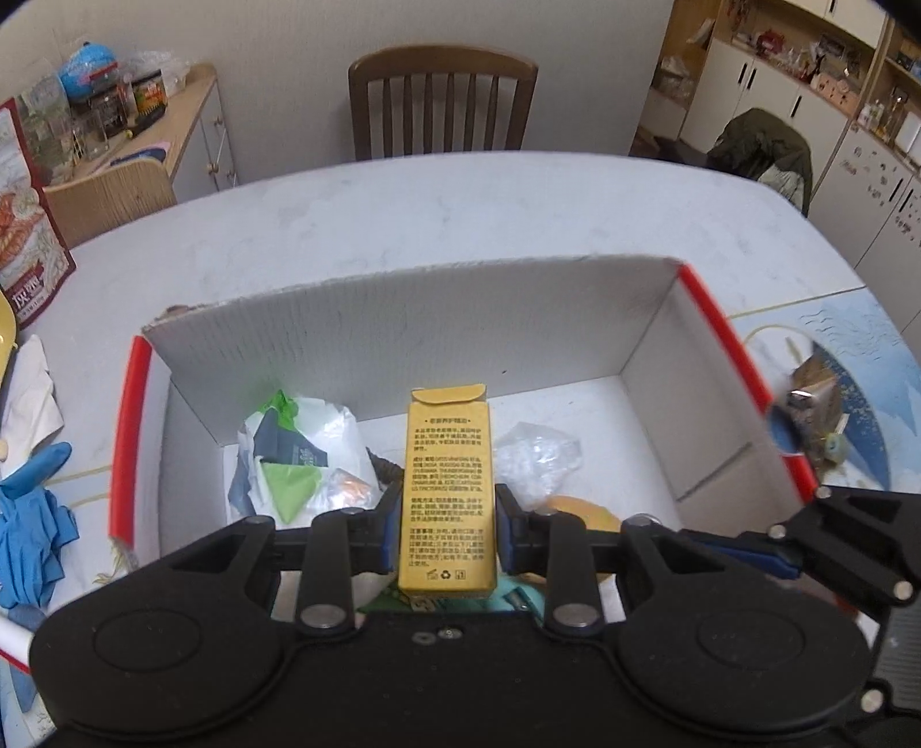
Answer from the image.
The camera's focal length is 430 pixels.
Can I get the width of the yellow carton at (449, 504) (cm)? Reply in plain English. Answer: The real-world width of the yellow carton at (449, 504) is close to 2.9cm.
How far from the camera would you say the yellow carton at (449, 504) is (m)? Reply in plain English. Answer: From the lens, the yellow carton at (449, 504) is about 0.135m away.
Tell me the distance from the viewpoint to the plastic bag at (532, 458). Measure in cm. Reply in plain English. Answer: The depth of the plastic bag at (532, 458) is 20.9cm.
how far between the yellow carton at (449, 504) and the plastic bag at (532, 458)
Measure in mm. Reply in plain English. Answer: Taking depth into account, the yellow carton at (449, 504) and the plastic bag at (532, 458) are 85mm apart.
